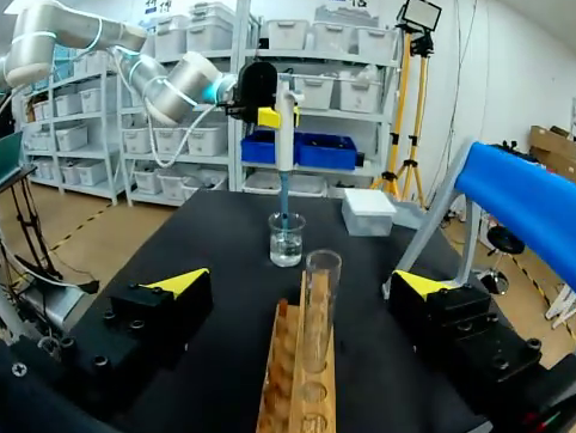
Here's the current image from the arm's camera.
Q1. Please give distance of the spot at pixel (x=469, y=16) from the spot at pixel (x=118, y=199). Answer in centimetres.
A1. 426.6 cm

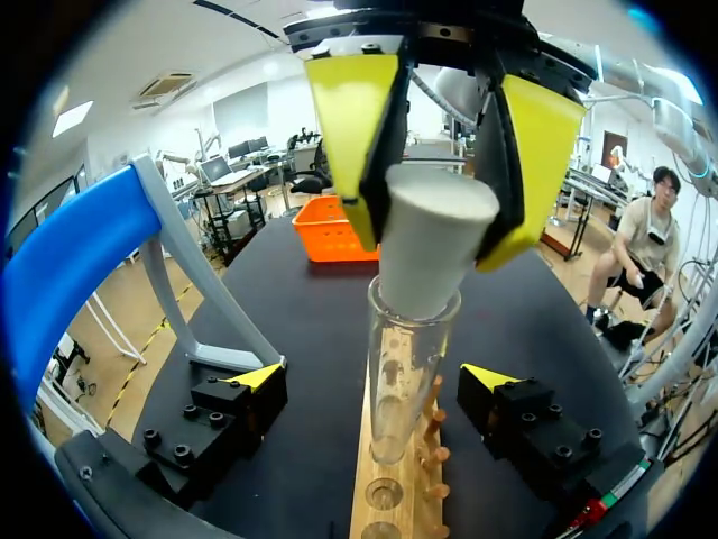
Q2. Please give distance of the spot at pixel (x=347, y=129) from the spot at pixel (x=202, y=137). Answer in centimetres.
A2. 318.2 cm

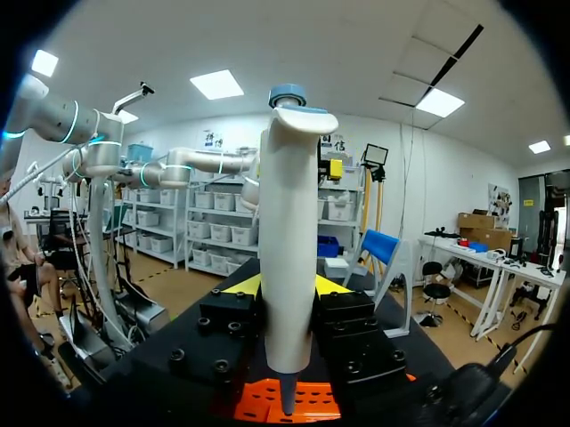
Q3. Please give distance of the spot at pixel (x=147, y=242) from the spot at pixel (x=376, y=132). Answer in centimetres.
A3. 430.4 cm

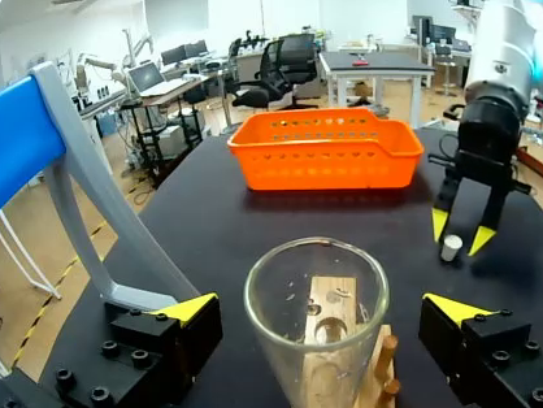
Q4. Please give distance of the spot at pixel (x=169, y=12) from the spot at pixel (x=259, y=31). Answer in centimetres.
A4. 217.0 cm

